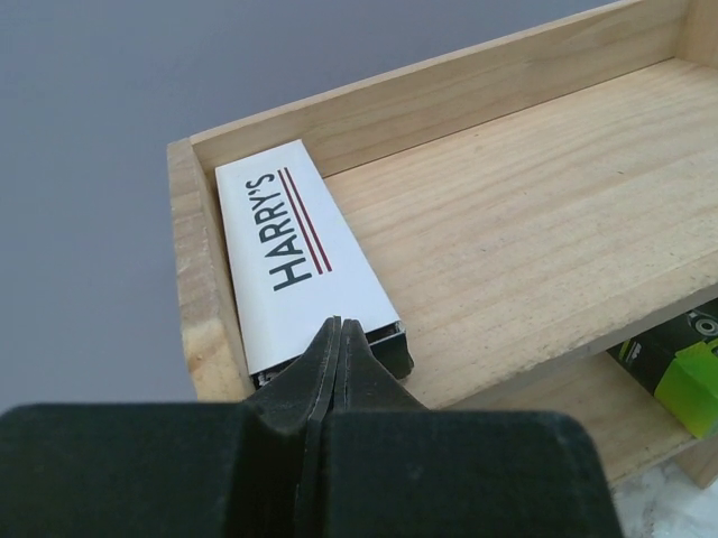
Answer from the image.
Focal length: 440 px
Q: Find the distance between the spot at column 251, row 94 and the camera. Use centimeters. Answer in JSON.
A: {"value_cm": 34.2}
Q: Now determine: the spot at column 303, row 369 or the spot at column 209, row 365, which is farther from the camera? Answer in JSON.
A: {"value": "spot at column 209, row 365"}
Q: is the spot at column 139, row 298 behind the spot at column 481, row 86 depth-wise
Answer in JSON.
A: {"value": true}
